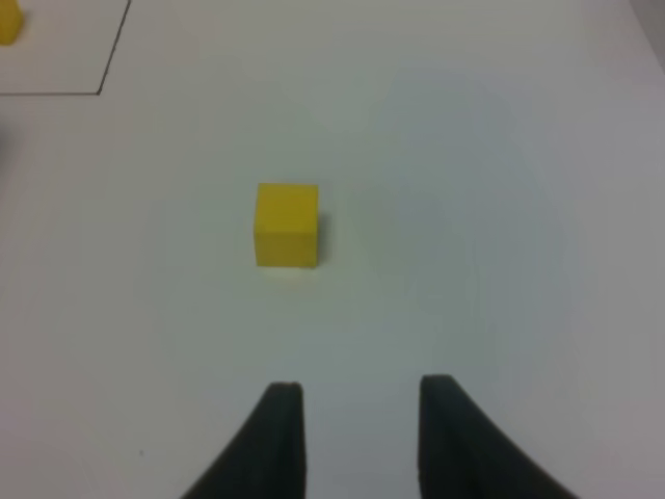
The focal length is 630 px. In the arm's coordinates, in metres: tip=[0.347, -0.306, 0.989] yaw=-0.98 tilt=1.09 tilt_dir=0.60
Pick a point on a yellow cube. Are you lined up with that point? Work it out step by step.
Yellow cube: at (287, 207)
Spot straight below the gripper: below the image
Offset right in the image ~ -0.028 m
Offset up in the image ~ 0.224 m
Image right, in the arm's axes = (cos(yaw), sin(yaw)) = (cos(-0.98), sin(-0.98)) = (0.557, -0.830)
Image up, in the arm's axes = (-sin(yaw), cos(yaw)) = (0.830, 0.557)
Move = offset right * image right + offset up * image up = -0.028 * (0.557, -0.830) + 0.224 * (0.830, 0.557) = (0.170, 0.148) m
New position = tip + move = (0.347, -0.306) + (0.170, 0.148) = (0.517, -0.158) m
Length of the move = sqrt(0.170**2 + 0.148**2) = 0.225 m
Lined up (within 0.02 m)? 0.225 >= 0.02, so no
